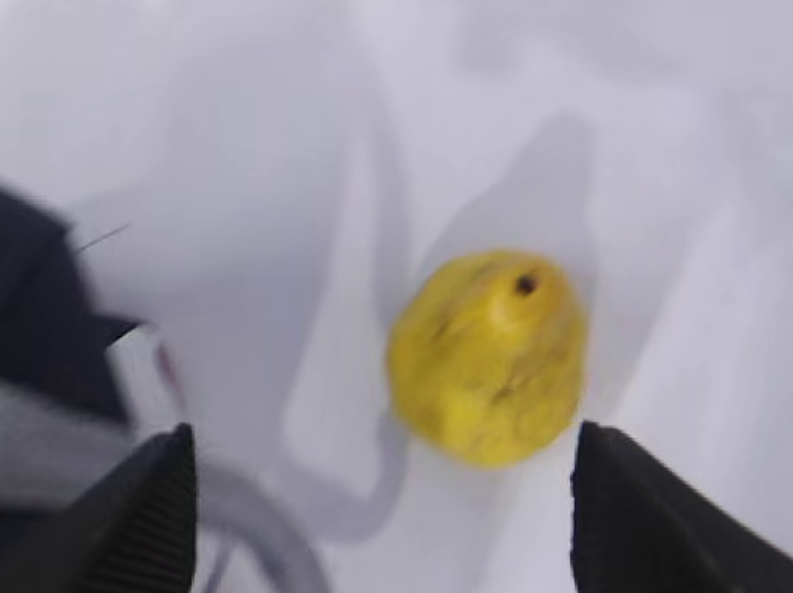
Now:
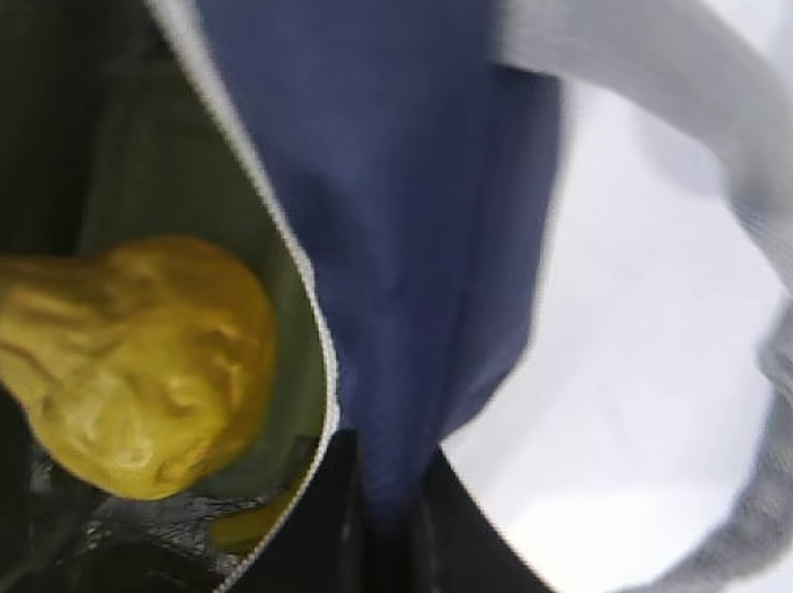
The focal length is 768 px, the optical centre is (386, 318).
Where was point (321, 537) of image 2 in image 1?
on the gripper
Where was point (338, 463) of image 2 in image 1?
on the gripper
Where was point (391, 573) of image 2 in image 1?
on the gripper
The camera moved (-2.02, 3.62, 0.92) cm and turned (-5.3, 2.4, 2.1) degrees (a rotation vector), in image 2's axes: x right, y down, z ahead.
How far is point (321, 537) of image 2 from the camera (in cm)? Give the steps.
Match in image 1: it moves with the camera, so can't triangulate
Estimated depth: about 8.6 cm
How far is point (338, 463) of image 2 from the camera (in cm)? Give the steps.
Match in image 1: it moves with the camera, so can't triangulate
Estimated depth: about 10.3 cm
